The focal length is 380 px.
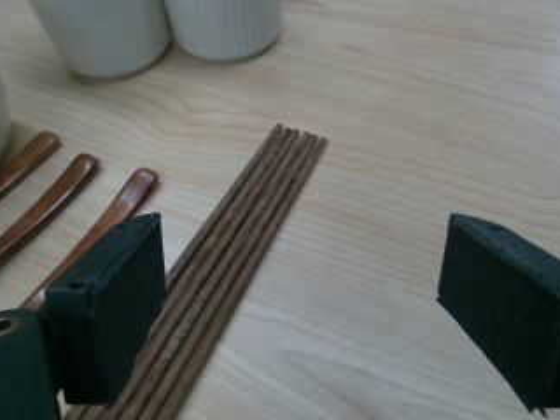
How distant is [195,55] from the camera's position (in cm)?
27.9

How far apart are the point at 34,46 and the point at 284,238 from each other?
28.0cm

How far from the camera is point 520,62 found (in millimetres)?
268

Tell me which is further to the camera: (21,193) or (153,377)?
(21,193)

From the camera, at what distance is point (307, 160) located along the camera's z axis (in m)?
0.220

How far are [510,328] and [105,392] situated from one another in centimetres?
7.7

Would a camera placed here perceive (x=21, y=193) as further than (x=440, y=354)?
Yes

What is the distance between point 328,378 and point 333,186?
0.100m

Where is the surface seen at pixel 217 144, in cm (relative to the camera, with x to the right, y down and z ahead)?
(-3.9, -4.1, 23.4)

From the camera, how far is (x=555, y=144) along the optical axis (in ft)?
0.731

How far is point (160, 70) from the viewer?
0.279 meters

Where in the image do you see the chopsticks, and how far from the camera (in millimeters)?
(249,228), 193 millimeters

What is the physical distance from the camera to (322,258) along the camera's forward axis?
0.612 feet

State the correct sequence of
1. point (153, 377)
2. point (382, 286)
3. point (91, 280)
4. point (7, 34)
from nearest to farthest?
1. point (91, 280)
2. point (153, 377)
3. point (382, 286)
4. point (7, 34)

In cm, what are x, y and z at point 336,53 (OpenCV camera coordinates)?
(4.2, -11.6, 28.3)

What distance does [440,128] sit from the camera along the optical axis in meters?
0.234

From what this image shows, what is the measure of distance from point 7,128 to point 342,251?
0.208 m

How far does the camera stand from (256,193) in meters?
0.206
